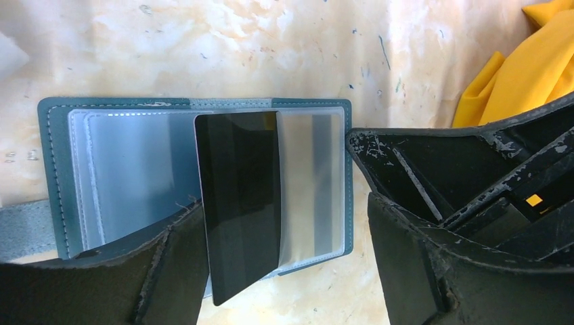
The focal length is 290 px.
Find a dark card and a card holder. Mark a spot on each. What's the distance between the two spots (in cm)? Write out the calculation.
Dark card: pixel (237, 147), depth ≈ 13.9 cm
Card holder: pixel (120, 140), depth ≈ 13.2 cm
Gap across the image ≈ 5.2 cm
Depth gap = 13.9 − 13.2 = 0.7 cm
Total distance = √(gap across the image² + depth gap²) = √(5.2² + 0.7²) = 5.2 cm
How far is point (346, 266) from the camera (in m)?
0.205
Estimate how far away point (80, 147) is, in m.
0.125
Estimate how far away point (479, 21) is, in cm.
25.2
